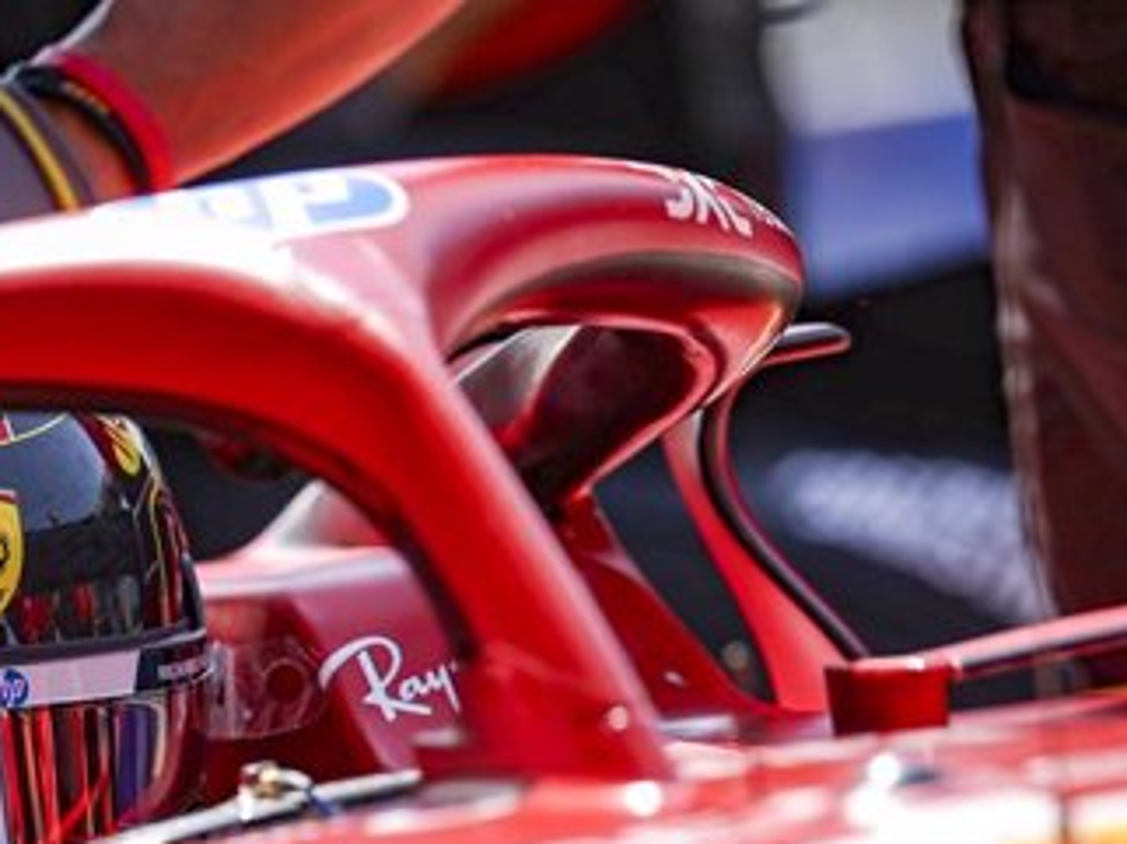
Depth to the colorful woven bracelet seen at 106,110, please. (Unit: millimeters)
2438 millimeters.
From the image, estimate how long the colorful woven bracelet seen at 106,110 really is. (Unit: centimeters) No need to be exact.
8 centimeters.
